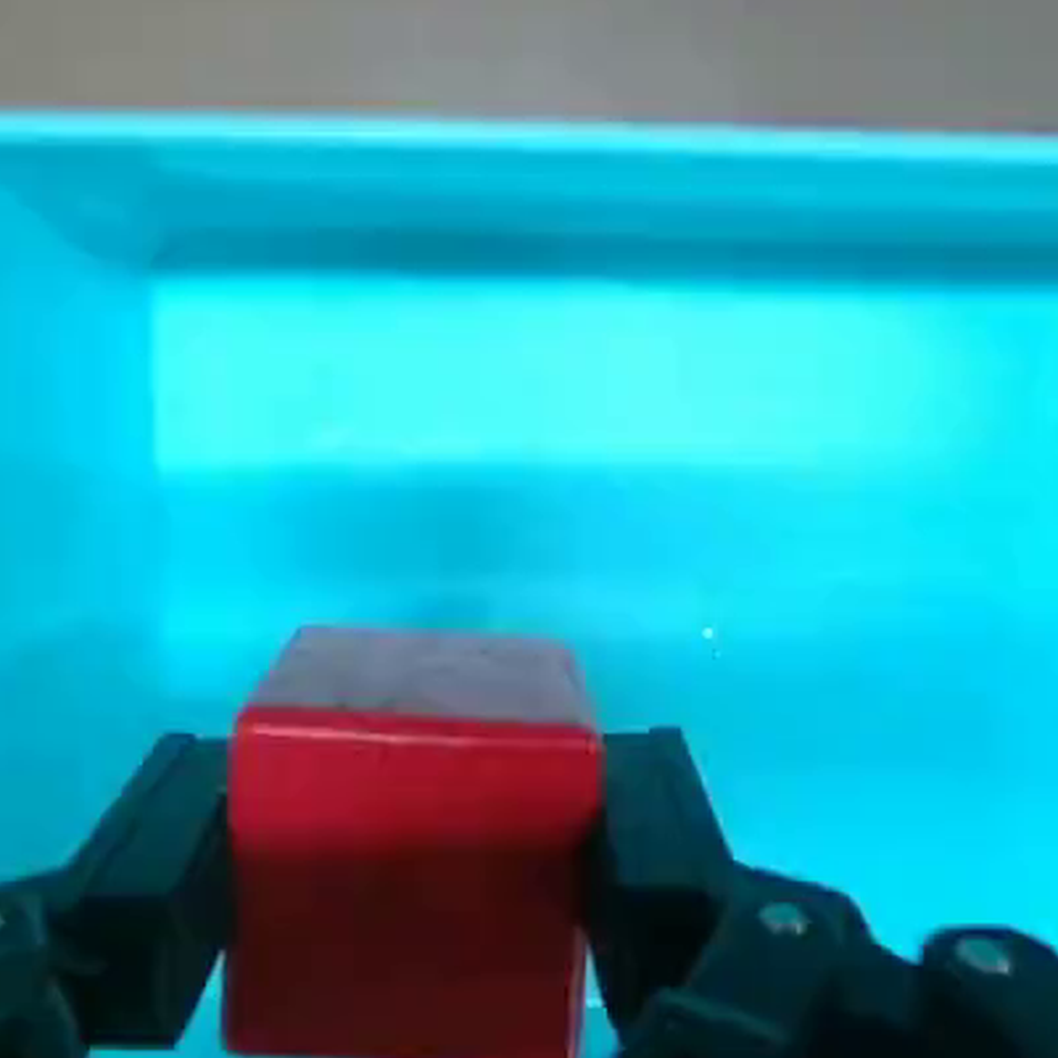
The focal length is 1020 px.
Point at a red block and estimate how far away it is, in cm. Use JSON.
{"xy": [412, 769], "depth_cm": 11.9}
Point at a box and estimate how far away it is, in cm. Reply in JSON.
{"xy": [893, 457], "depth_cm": 27.3}
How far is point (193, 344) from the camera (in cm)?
26.6
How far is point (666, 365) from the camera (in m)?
0.27
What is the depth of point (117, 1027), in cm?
10.2
